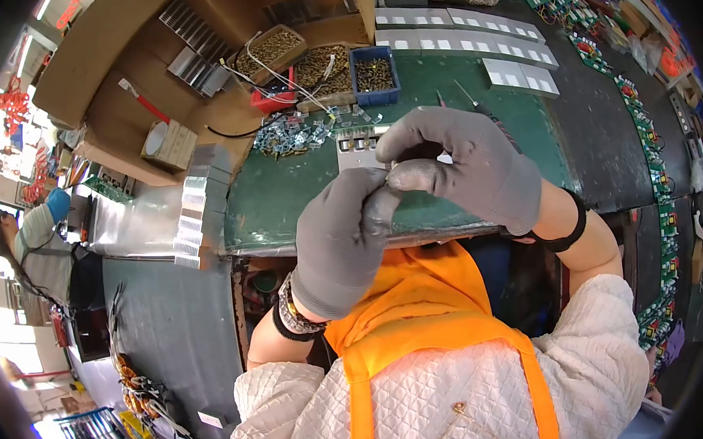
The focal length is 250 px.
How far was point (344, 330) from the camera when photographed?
0.516 metres

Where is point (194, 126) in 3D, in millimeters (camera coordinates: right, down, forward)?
(-442, -260, 556)

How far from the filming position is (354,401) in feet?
0.608

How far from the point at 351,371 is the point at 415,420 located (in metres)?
0.094

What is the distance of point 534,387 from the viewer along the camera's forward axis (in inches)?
5.50

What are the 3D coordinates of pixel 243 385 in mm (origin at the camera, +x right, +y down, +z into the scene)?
(-135, 209, 236)

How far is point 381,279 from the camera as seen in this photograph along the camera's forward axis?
57.4 cm

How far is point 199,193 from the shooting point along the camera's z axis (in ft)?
1.453

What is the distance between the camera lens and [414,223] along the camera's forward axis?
43.5 cm

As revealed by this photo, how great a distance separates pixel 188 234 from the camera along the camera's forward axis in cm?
43.6

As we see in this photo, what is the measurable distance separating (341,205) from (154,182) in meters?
0.700

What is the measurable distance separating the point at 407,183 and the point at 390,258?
0.475 meters

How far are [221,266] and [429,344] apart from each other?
46.5 cm

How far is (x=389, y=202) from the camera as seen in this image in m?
0.183

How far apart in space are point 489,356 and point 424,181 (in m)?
0.189

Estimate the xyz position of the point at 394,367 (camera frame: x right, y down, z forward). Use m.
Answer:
(0.043, 0.148, 0.213)

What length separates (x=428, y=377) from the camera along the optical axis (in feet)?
0.614

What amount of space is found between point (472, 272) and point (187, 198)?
2.169 feet
